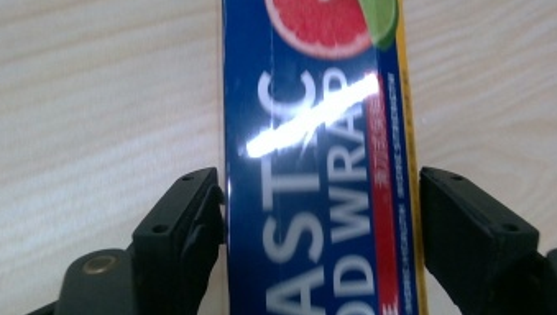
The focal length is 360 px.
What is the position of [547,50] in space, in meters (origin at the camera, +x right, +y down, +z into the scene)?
(0.133, -0.053, 0.175)

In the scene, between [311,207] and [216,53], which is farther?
[216,53]

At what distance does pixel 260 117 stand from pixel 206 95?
0.193 ft

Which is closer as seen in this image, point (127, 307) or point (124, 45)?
point (127, 307)

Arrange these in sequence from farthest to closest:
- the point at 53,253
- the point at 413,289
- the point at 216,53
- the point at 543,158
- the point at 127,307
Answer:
the point at 543,158 → the point at 216,53 → the point at 53,253 → the point at 413,289 → the point at 127,307

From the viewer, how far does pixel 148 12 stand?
0.137 m

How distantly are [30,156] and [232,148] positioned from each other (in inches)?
3.28

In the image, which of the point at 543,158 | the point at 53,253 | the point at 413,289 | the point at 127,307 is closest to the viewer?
the point at 127,307

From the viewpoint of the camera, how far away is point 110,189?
0.126m

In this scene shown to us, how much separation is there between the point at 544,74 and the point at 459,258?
5.73 inches

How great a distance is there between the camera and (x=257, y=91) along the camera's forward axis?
0.280 feet

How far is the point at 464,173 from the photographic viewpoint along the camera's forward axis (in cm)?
15.5

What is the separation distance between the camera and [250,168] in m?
0.083

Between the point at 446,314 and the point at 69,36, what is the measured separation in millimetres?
181

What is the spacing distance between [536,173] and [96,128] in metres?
0.189

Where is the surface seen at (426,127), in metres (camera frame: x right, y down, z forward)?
(0.064, -0.013, 0.154)

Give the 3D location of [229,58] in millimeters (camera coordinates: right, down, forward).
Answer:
(-12, -24, 87)

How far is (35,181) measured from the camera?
4.78 inches

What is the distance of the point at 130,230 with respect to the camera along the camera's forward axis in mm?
125

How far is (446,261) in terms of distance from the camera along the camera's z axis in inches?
3.20

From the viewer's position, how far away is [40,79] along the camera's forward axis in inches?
4.96

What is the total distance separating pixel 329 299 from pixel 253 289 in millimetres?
17
